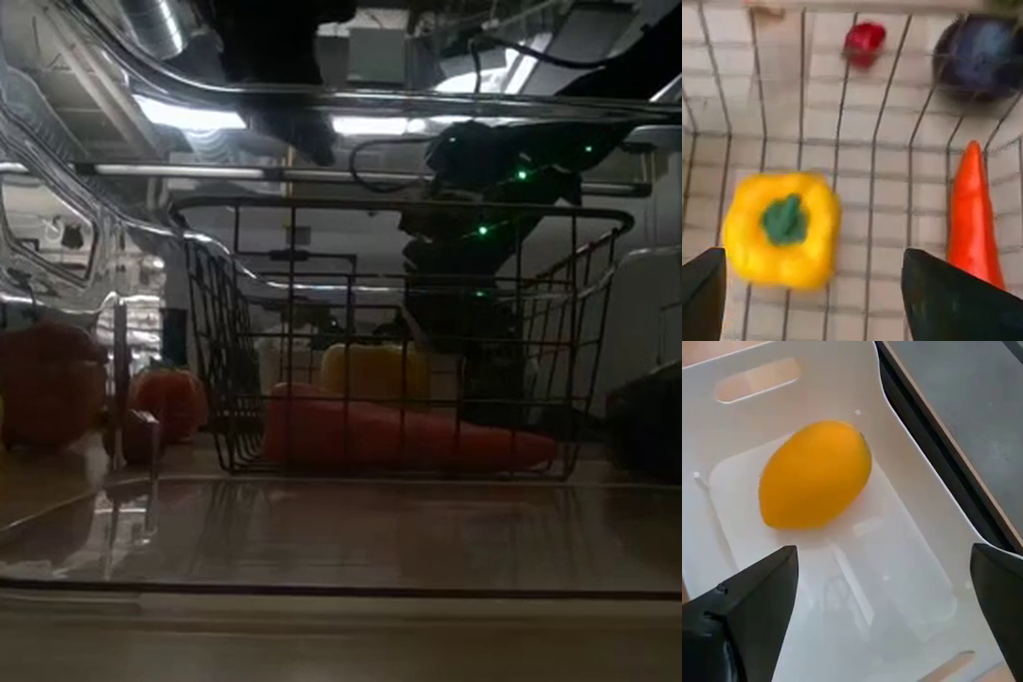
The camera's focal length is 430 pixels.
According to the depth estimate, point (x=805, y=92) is 14.0 inches from the camera.
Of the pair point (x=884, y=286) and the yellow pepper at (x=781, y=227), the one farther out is point (x=884, y=286).
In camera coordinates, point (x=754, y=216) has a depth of 9.7 inches.
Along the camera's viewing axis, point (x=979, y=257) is 11.6 inches out.
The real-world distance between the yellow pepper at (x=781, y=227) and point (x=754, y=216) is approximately 0.7 inches.
